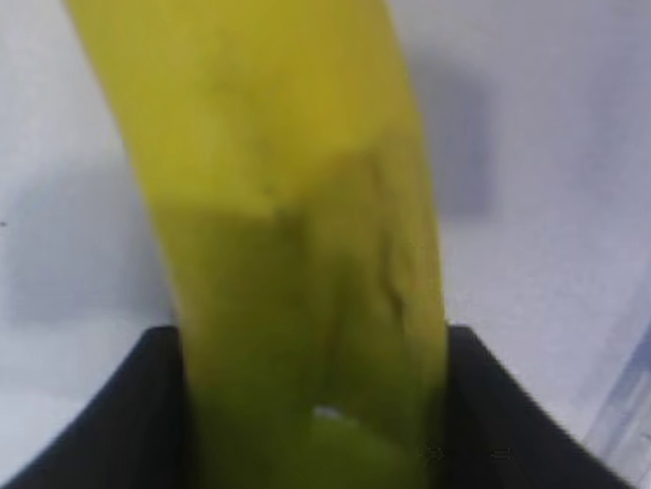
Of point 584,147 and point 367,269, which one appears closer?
point 367,269

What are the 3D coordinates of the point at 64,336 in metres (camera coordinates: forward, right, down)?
(0.130, -0.040, 0.014)

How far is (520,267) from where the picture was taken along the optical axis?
0.137m

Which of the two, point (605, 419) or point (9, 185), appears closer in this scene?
point (9, 185)

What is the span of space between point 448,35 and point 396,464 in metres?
0.062

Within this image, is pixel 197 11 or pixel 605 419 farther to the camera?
pixel 605 419

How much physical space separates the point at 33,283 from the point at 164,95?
0.048m

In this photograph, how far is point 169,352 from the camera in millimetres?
110

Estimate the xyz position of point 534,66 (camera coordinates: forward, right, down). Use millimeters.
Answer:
(129, 32, -27)

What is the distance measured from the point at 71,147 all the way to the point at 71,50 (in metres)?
0.014

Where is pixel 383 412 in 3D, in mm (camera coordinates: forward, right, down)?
(101, 7, 19)

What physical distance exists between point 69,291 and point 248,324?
4.2 centimetres

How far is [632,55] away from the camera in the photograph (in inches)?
5.13

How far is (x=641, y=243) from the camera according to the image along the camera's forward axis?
0.455 ft

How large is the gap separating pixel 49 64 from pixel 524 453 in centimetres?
8.1

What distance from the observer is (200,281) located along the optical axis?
0.325 ft

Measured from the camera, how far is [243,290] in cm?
9.7

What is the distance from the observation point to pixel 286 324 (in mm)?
98

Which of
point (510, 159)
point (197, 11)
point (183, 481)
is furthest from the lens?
point (510, 159)

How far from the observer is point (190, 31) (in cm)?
8.9

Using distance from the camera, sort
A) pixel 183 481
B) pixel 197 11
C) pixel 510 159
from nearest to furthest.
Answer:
pixel 197 11, pixel 183 481, pixel 510 159

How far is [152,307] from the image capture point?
0.429 feet
